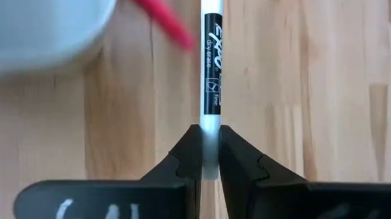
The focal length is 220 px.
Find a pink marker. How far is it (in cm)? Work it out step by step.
Position in the image: (155, 11)
Edges: (150, 17), (165, 2)
Apparent size = sqrt((165 - 150)**2 + (17 - 2)**2) = 21 px
Actual size ~ 1.5 cm
Depth = focal length * actual size / apparent size = 220 * 1.5 / 21 = 15.7 cm
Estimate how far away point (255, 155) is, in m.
0.074
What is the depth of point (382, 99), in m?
0.235
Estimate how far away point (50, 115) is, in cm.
12.8
